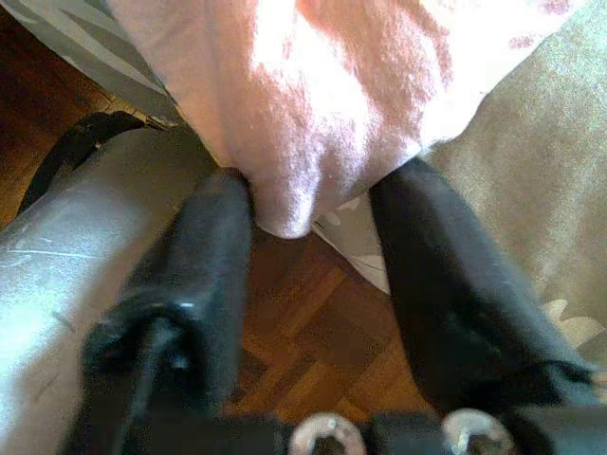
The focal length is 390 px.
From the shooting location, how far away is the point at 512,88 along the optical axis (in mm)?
83

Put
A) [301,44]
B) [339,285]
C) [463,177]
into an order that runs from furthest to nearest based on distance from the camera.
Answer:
[339,285]
[463,177]
[301,44]

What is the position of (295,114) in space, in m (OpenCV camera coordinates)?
(-0.001, -0.020, 0.069)

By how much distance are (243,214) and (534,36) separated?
0.07m

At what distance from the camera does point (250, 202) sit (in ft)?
0.27

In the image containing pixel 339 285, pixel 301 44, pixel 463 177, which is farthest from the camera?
pixel 339 285

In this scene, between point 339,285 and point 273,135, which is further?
point 339,285

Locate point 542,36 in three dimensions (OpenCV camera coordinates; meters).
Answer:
(0.052, -0.041, 0.081)

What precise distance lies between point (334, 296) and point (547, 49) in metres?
0.53

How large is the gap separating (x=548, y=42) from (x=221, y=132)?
7.4cm

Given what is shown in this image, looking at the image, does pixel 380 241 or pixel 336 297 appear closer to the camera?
pixel 380 241

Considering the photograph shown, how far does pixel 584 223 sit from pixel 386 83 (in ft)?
0.22

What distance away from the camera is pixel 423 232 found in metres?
0.07

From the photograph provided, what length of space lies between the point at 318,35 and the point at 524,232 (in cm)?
7.6

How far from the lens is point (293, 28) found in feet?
0.22

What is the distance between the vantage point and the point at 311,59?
6.7cm

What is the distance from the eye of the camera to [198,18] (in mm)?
70

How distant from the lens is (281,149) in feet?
0.24

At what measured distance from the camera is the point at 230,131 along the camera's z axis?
0.253 feet

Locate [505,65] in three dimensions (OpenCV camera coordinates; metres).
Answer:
(0.045, -0.035, 0.082)

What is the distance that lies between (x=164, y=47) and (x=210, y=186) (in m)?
0.03

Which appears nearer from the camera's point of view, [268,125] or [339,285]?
[268,125]

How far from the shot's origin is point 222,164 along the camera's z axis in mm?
84
